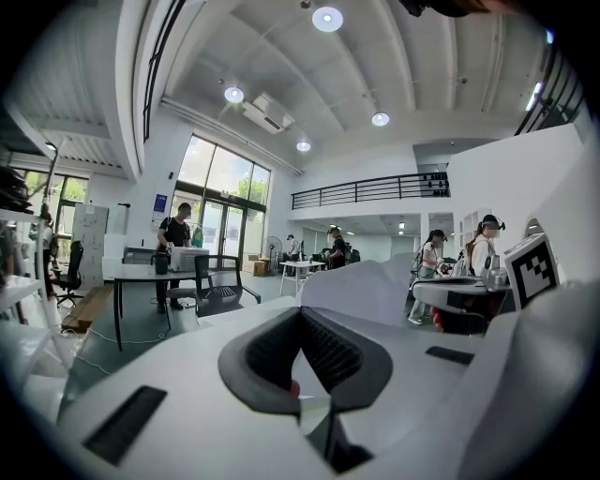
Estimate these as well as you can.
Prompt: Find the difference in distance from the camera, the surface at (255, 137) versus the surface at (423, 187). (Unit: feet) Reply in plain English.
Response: 3.9 ft behind.

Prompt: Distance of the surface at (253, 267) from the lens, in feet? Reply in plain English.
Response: Maybe 17.0 ft.

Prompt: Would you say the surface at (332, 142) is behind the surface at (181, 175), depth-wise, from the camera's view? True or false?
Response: true

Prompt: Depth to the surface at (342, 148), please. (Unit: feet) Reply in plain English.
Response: Approximately 19.7 ft.

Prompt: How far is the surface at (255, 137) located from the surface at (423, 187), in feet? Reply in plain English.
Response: I get 22.4 ft.

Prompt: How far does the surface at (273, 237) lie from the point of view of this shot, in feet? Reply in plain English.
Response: 19.2 ft.

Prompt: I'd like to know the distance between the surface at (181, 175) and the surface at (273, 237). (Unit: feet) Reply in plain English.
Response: Best guess: 13.3 ft.

